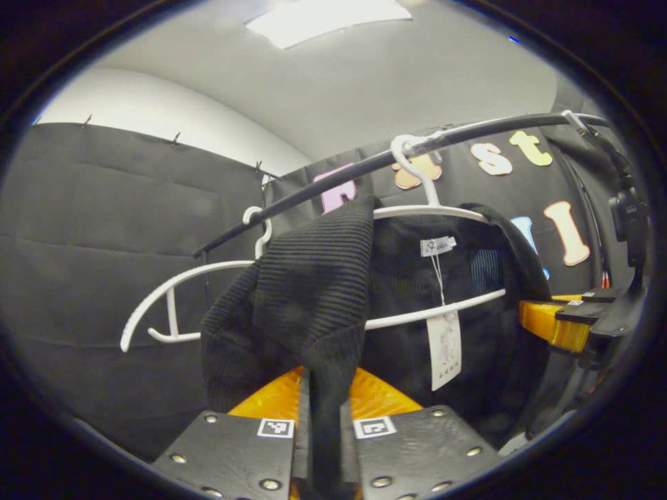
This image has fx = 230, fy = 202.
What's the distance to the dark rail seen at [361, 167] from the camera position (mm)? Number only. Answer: 242
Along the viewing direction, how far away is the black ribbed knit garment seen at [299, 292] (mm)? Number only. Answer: 125
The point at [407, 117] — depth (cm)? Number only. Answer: 210
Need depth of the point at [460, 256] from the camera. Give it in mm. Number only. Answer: 210
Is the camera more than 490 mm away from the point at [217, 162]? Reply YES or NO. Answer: YES
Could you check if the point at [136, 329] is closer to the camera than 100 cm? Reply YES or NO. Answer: YES
